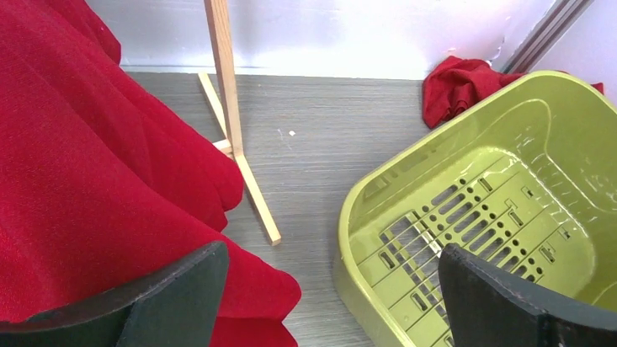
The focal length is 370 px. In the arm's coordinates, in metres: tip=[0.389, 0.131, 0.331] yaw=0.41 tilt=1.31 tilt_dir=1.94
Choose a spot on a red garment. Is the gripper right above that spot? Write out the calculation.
Red garment: at (112, 189)
Where the gripper would land: (295, 332)
Gap right in the image: about -0.069 m
Gap up in the image: about 0.002 m
Image right, in the arm's axes = (cos(yaw), sin(yaw)) = (cos(0.41), sin(0.41)) = (0.917, 0.399)
Image up, in the arm's axes = (-sin(yaw), cos(yaw)) = (-0.399, 0.917)
Move = gap right * image right + gap up * image up = -0.069 * (0.917, 0.399) + 0.002 * (-0.399, 0.917) = (-0.064, -0.026) m
Goal = tip + move = (0.389, 0.131) + (-0.064, -0.026) = (0.325, 0.105) m
Length of the move = sqrt((-0.064)^2 + (-0.026)^2) = 0.069 m
Lined up (within 0.02 m)? 0.069 >= 0.02, so no
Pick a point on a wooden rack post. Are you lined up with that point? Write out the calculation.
Wooden rack post: at (226, 111)
Where the gripper would land: (295, 332)
Gap right in the image: about -0.088 m
Gap up in the image: about 0.207 m
Image right, in the arm's axes = (cos(yaw), sin(yaw)) = (cos(0.41), sin(0.41)) = (0.917, 0.399)
Image up, in the arm's axes = (-sin(yaw), cos(yaw)) = (-0.399, 0.917)
Move = gap right * image right + gap up * image up = -0.088 * (0.917, 0.399) + 0.207 * (-0.399, 0.917) = (-0.163, 0.155) m
Goal = tip + move = (0.389, 0.131) + (-0.163, 0.155) = (0.226, 0.286) m
Length of the move = sqrt((-0.163)^2 + 0.155^2) = 0.225 m
Lined up (within 0.02 m)? 0.225 >= 0.02, so no
